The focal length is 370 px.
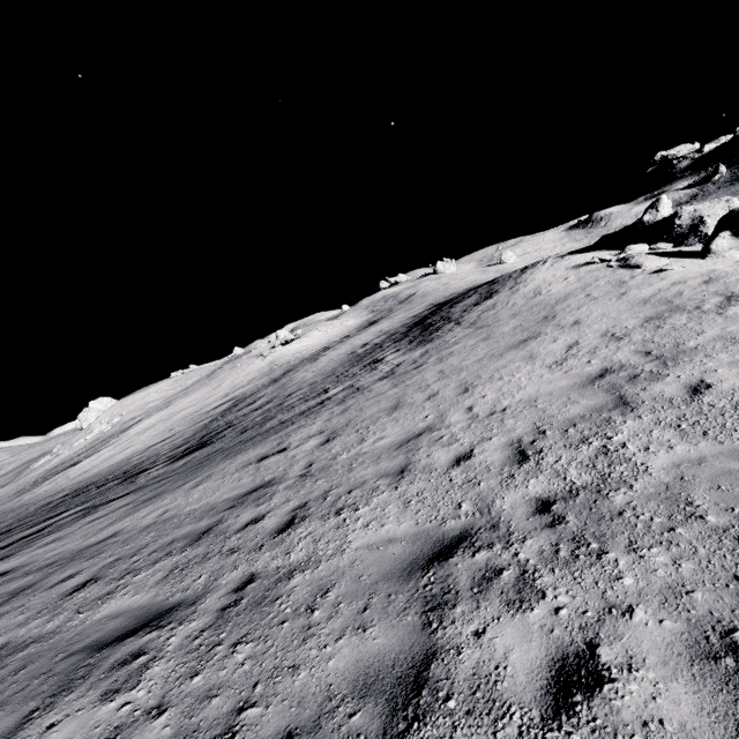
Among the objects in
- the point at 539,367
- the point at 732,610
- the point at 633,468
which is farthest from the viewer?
the point at 539,367

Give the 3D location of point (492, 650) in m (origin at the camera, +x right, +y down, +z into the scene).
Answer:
(0.98, 2.25, 2.96)

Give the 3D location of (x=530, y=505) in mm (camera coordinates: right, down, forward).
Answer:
(2106, 1774, 4832)

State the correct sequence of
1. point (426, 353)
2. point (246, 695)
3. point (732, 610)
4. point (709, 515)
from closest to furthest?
point (732, 610) < point (246, 695) < point (709, 515) < point (426, 353)

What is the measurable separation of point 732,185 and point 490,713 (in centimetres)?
9970

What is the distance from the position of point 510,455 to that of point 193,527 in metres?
6.59

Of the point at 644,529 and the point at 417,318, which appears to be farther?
the point at 417,318

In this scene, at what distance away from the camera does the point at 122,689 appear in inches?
147

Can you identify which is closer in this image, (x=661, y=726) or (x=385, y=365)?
(x=661, y=726)

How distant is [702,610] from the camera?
109 inches

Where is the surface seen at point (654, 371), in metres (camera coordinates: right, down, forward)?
(5.70, 0.03, 7.40)

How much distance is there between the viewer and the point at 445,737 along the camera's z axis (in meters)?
2.43

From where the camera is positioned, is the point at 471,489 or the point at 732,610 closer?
the point at 732,610

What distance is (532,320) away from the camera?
46.7 feet

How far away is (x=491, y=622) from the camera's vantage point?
3.22 metres

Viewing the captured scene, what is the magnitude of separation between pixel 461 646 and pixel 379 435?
20.7 ft

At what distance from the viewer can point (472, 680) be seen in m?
2.76

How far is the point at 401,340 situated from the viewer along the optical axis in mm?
22125

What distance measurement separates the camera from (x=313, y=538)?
5.68 m

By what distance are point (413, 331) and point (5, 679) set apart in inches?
803

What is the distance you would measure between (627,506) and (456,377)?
24.2 ft

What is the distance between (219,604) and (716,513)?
5737 mm

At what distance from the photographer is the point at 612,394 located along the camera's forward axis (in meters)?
7.05
